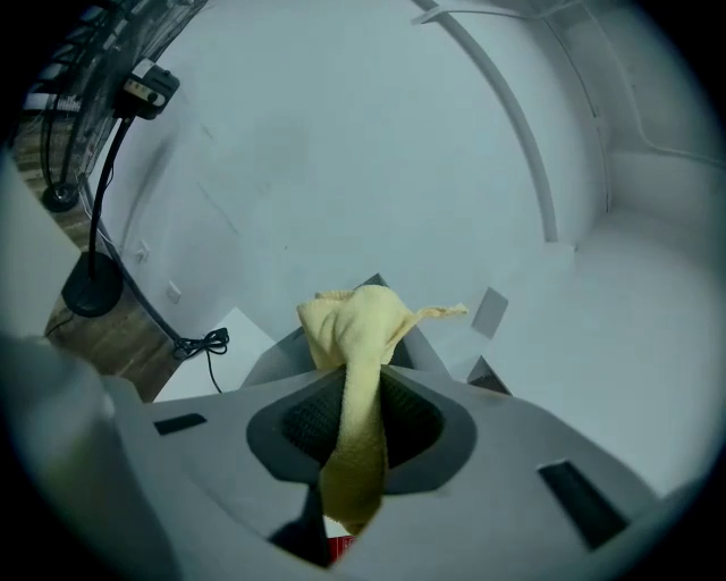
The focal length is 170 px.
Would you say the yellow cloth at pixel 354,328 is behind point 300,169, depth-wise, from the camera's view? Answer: no
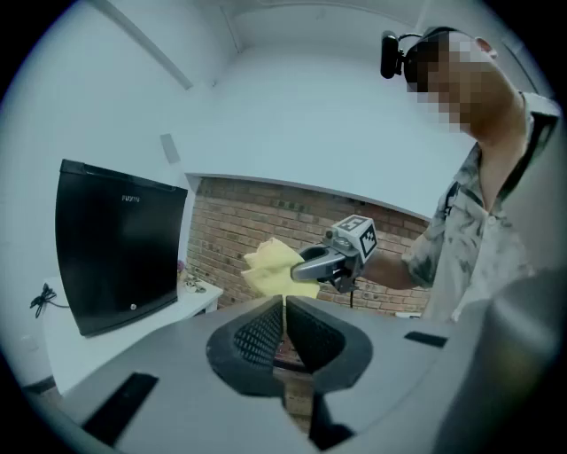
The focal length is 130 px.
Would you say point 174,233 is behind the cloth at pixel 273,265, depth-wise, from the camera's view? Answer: yes
